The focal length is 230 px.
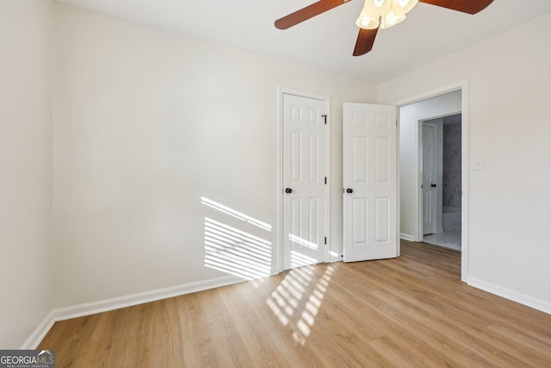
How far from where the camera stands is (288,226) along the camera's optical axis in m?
2.74

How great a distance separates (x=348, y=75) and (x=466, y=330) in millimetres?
2990

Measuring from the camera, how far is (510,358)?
4.65 feet

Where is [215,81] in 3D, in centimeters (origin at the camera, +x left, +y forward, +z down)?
(62, 235, -107)

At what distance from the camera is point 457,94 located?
3590mm

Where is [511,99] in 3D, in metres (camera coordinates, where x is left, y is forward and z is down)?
(-2.23, 2.13, -0.80)

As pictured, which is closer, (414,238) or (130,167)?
(130,167)

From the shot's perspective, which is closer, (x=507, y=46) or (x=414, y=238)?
(x=507, y=46)

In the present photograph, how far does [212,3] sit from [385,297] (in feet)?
9.78

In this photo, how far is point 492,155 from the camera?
227 cm

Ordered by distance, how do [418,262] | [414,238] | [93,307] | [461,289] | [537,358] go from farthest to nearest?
[414,238] → [418,262] → [461,289] → [93,307] → [537,358]

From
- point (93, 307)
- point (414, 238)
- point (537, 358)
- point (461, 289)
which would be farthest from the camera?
point (414, 238)

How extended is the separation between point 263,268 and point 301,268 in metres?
0.51

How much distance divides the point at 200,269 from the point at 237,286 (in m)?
0.43

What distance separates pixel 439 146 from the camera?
4.59 m

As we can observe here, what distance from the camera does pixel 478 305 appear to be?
2.01 metres

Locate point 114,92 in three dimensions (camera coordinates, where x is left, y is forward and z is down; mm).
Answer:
(1395, 1957, -793)

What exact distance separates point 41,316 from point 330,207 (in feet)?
9.37

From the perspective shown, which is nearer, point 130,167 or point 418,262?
point 130,167

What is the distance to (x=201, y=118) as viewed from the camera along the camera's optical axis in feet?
7.49

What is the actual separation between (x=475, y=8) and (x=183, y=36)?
228 centimetres

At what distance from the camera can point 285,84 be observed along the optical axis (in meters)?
2.71

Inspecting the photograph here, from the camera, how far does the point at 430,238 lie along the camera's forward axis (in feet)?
13.8
